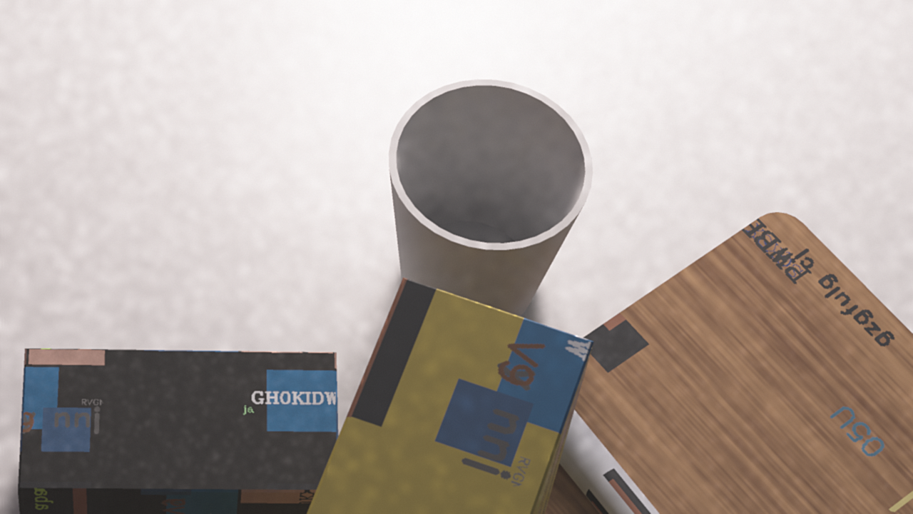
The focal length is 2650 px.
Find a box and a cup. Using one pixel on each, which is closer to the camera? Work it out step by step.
Box: at (175, 430), depth ~ 97.2 cm
Cup: at (486, 189), depth ~ 110.8 cm
Depths: 97.2 < 110.8
Closer: box
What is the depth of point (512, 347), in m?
0.769
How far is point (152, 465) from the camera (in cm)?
96.4
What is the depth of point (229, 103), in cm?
114.8
